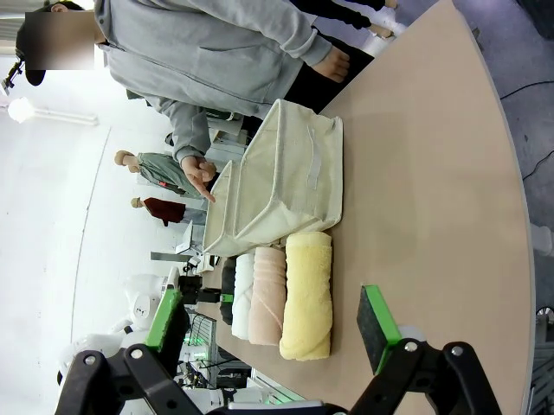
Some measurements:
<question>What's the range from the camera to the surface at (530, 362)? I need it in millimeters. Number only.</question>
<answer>190</answer>
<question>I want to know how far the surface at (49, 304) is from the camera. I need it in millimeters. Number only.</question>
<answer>3634</answer>
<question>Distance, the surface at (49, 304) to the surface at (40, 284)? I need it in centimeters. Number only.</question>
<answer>34</answer>
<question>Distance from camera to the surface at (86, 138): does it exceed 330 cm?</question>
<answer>Yes</answer>
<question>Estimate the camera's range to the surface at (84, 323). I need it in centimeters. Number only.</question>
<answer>379</answer>
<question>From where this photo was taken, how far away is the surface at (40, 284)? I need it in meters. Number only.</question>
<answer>3.66</answer>
